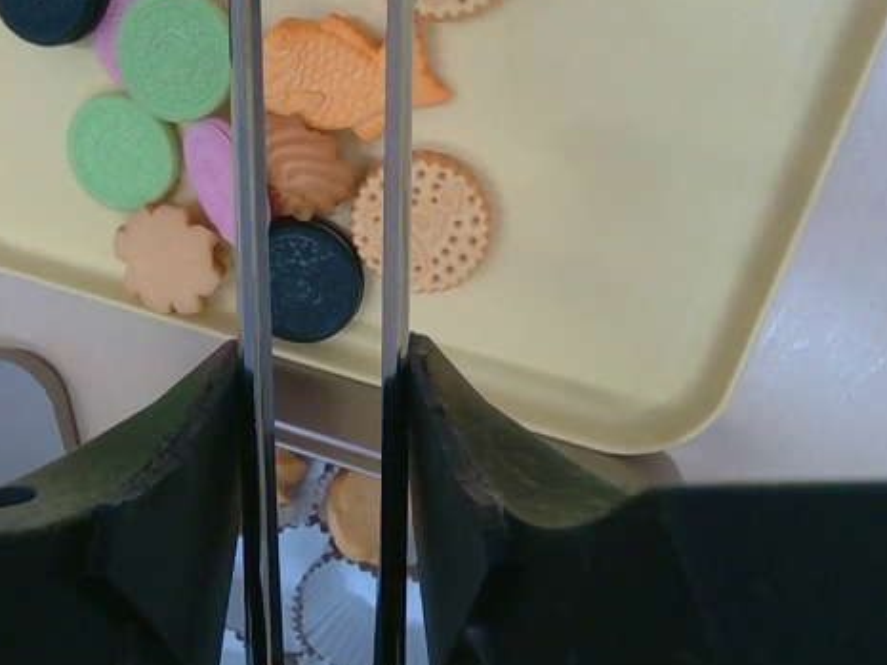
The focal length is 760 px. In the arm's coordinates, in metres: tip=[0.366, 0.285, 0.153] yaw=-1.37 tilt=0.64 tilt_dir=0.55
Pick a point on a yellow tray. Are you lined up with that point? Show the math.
Yellow tray: pixel (733, 176)
Where the gripper would land if lowered vertically: (422, 225)
Error right in the picture ~ 0.097 m
Error up in the picture ~ 0.019 m
Picture right, in the arm's axes = (cos(yaw), sin(yaw)) = (cos(-1.37), sin(-1.37)) = (0.199, -0.980)
Picture up, in the arm's axes = (-sin(yaw), cos(yaw)) = (0.980, 0.199)
Move = error right * picture right + error up * picture up = 0.097 * (0.199, -0.980) + 0.019 * (0.980, 0.199) = (0.038, -0.091) m
New position = tip + move = (0.366, 0.285) + (0.038, -0.091) = (0.404, 0.194) m
Distance to move = sqrt(0.038**2 + (-0.091)**2) = 0.099 m
Lined up (within 0.02 m)? 0.099 >= 0.02, so no
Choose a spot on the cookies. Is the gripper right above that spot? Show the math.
Cookies: pixel (332, 77)
Where the gripper would land if lowered vertically: (422, 225)
Error right in the picture ~ -0.028 m
Error up in the picture ~ 0.050 m
Picture right, in the arm's axes = (cos(yaw), sin(yaw)) = (cos(-1.37), sin(-1.37)) = (0.199, -0.980)
Picture up, in the arm's axes = (-sin(yaw), cos(yaw)) = (0.980, 0.199)
Move = error right * picture right + error up * picture up = -0.028 * (0.199, -0.980) + 0.050 * (0.980, 0.199) = (0.043, 0.037) m
New position = tip + move = (0.366, 0.285) + (0.043, 0.037) = (0.409, 0.322) m
Distance to move = sqrt(0.043**2 + 0.037**2) = 0.057 m
Lined up (within 0.02 m)? 0.057 >= 0.02, so no
